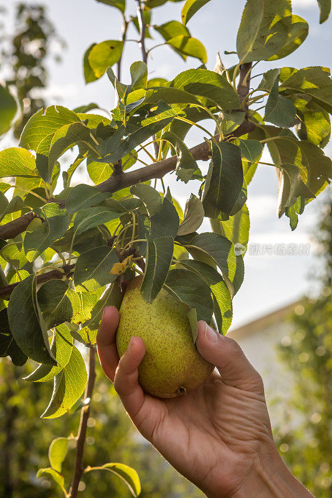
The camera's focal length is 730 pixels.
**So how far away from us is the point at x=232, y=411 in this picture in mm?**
656 millimetres from the camera.

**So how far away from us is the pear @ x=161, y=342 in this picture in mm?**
553 millimetres from the camera.

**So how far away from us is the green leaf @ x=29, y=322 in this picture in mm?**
519 millimetres from the camera.

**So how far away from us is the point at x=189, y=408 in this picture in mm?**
663 millimetres from the camera.

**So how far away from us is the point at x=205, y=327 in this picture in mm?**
545 millimetres from the camera.

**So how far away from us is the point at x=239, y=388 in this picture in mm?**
654 millimetres from the camera.

